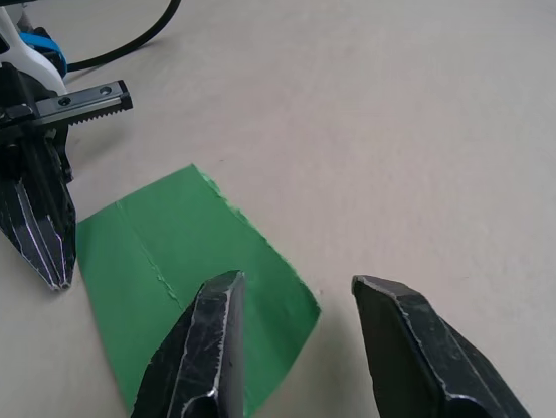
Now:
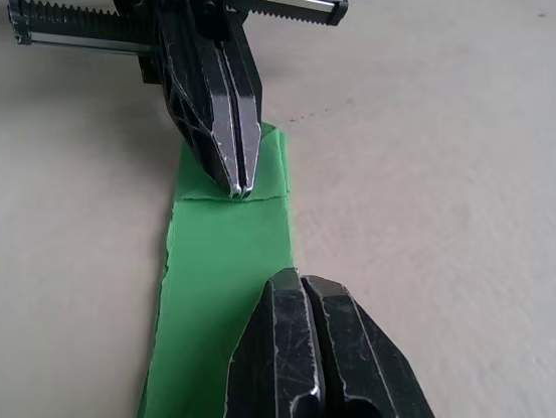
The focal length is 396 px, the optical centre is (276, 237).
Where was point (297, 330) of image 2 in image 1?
on the gripper
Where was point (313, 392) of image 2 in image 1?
on the gripper
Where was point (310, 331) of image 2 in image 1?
on the gripper
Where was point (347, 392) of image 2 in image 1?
on the gripper
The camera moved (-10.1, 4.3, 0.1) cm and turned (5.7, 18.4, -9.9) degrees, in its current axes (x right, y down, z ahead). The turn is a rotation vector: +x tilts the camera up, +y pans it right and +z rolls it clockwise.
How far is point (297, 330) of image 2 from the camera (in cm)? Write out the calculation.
Match in image 1: it moves with the camera, so can't triangulate
Depth ≈ 6.8 cm
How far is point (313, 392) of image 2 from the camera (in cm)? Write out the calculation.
Match in image 1: it moves with the camera, so can't triangulate
Depth ≈ 5.8 cm
